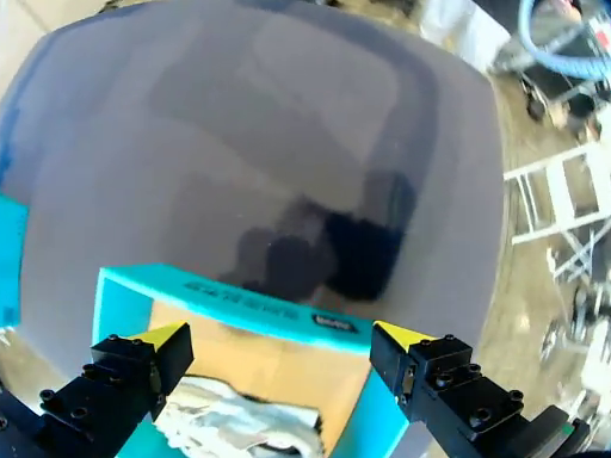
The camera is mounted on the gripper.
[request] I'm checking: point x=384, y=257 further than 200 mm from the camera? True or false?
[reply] true
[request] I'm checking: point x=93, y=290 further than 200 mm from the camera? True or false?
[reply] true
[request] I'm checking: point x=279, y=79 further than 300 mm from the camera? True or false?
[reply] true
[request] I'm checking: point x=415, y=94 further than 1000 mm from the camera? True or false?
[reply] false
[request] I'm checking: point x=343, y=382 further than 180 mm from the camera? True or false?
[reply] true
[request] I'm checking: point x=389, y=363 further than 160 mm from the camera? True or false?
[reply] false
